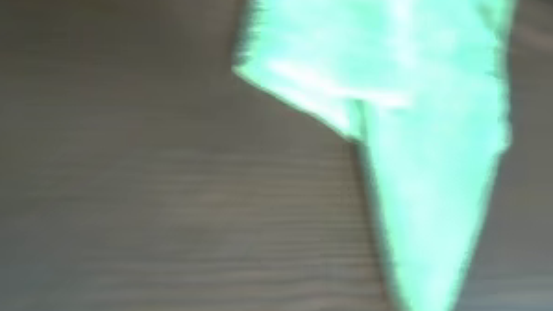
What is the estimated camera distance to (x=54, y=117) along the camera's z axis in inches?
9.54

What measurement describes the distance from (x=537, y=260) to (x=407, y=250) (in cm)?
14.9

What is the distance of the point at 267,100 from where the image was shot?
0.301m

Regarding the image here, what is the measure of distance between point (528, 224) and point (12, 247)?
0.327 m

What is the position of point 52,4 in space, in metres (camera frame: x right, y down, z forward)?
(-0.093, -0.063, 0.245)

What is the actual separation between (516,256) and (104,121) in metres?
0.287

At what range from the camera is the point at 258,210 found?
0.294 m

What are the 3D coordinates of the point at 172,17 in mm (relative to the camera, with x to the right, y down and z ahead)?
(-48, -64, 275)

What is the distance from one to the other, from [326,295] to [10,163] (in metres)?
0.167

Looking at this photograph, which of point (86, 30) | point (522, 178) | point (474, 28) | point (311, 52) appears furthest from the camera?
point (522, 178)

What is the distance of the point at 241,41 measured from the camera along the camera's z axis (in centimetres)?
29.5

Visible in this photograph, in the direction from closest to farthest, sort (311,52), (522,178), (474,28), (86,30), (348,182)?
(86,30), (311,52), (348,182), (474,28), (522,178)

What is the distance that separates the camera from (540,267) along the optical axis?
0.416 m

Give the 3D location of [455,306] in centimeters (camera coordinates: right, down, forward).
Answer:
(10.7, 9.0, 36.6)

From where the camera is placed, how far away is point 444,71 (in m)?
0.343

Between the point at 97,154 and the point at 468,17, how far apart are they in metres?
0.255

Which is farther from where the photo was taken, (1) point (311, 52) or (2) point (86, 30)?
(1) point (311, 52)

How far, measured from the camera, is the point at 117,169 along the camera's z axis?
25.6 centimetres

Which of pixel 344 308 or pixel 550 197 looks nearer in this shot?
pixel 344 308

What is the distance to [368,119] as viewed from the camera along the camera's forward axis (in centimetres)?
31.6

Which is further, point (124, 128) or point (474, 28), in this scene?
point (474, 28)

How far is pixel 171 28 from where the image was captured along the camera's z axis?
27.5 centimetres

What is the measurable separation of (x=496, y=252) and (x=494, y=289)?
2.3cm
